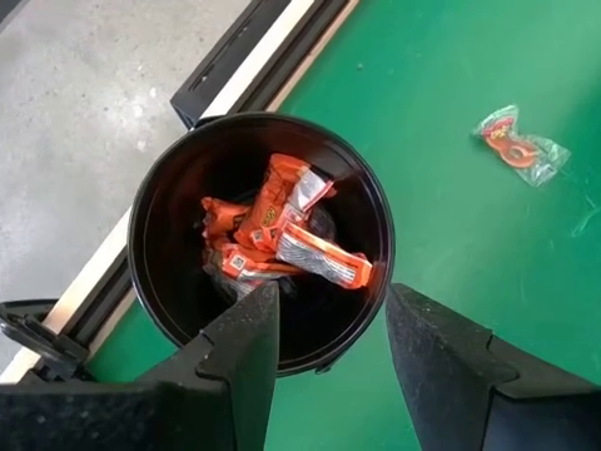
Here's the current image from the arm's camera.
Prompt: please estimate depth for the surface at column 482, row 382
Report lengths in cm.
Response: 6.1 centimetres

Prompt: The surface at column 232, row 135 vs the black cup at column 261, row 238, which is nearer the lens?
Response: the surface at column 232, row 135

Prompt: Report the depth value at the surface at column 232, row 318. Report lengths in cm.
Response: 8.1 centimetres

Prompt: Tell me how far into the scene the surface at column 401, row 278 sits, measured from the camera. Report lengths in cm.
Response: 33.8 centimetres

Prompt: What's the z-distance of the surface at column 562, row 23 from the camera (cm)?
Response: 36.7 centimetres

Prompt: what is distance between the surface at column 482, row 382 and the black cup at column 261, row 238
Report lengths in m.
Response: 0.230 metres

